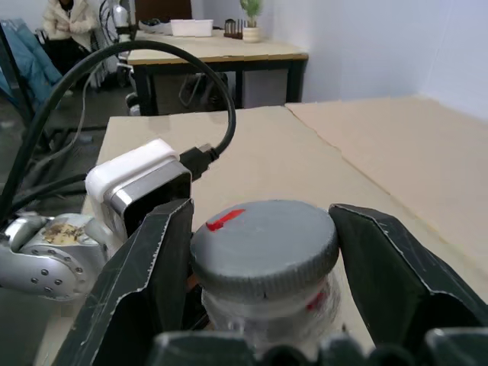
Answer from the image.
Is the grey lid's width under 0.8in? Answer yes or no.
No.
